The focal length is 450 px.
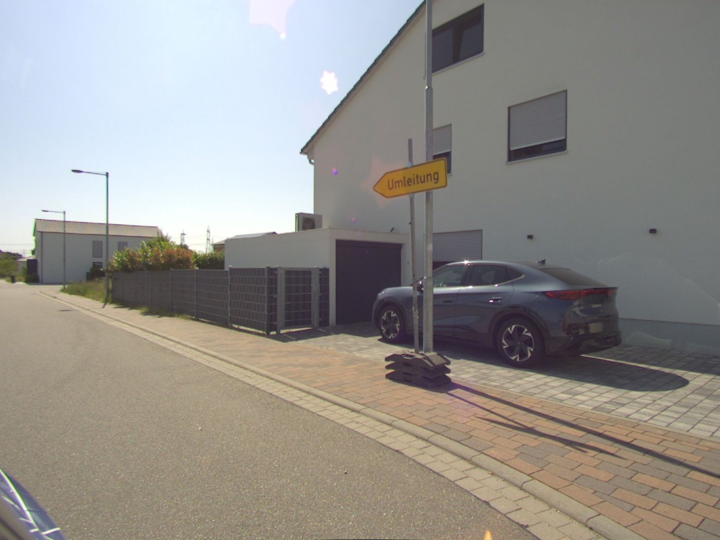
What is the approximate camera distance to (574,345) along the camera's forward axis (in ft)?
19.7

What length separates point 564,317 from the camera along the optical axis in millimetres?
6051

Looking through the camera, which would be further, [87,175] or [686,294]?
[87,175]

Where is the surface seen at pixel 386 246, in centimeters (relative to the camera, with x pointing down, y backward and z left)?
(-64, -1253, -74)

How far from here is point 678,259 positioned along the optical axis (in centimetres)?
808

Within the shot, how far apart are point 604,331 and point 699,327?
2932 millimetres

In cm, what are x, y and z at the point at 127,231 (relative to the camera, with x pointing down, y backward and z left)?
(-507, -6242, 3197)

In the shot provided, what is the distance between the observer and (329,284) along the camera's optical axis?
11018 mm

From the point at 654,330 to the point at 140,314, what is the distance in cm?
1526

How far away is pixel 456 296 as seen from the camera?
24.3 feet

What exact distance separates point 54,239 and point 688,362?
6460cm

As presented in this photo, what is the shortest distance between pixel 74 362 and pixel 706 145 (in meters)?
11.4

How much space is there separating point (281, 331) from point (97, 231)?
60.1 m

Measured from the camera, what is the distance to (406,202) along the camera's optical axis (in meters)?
13.2

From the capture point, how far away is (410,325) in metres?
8.26

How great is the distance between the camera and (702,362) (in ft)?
23.1

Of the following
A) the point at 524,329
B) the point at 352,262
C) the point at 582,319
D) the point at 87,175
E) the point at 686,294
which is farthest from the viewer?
the point at 87,175

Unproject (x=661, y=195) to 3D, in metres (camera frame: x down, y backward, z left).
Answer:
(-1.36, -8.30, -5.67)

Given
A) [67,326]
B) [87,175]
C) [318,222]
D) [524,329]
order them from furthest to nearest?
[87,175] → [318,222] → [67,326] → [524,329]

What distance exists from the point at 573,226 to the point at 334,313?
5786 millimetres

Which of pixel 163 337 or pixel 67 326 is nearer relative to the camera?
pixel 163 337

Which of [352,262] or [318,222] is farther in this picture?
[318,222]

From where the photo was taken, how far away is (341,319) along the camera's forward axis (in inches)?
455
